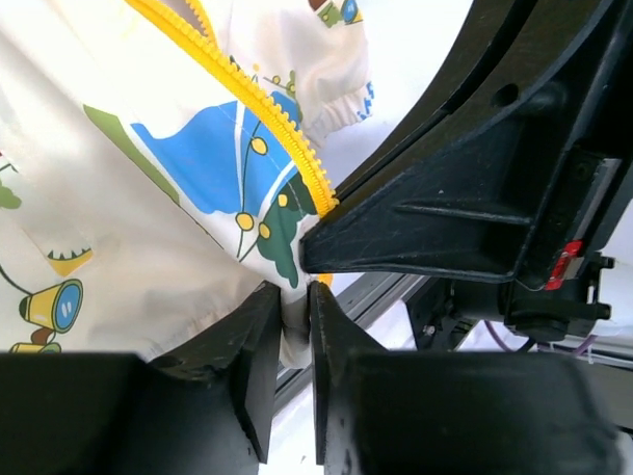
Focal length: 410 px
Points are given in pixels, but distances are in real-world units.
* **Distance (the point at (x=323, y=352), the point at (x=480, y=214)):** 8.4cm.
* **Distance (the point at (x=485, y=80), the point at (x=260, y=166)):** 7.5cm.
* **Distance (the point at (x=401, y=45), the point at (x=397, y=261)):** 35.2cm.
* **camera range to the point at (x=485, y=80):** 12.7cm.
